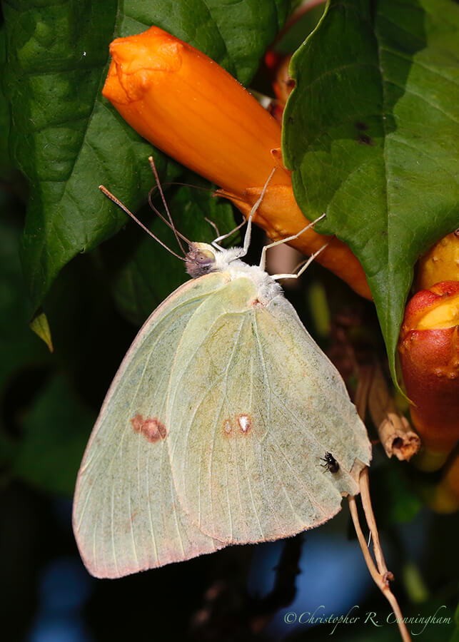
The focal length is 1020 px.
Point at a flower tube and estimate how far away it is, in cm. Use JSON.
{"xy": [214, 135], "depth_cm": 10.4}
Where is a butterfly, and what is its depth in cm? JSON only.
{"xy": [215, 426], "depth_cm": 12.2}
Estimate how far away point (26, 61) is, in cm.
10.4
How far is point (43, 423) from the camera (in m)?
0.170
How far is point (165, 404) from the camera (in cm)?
12.2
